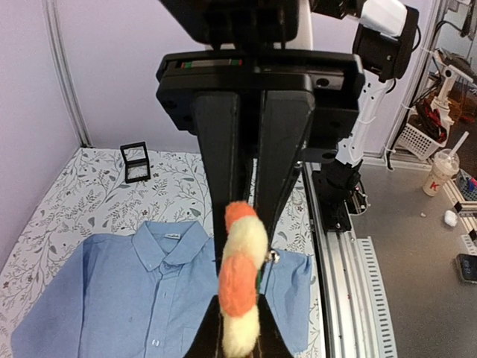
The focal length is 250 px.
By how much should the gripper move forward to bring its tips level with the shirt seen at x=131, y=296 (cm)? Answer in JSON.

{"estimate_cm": 20.3}

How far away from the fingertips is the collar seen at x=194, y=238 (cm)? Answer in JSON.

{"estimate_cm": 42.0}

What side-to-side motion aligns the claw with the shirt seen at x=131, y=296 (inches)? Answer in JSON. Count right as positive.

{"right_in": -7.5}

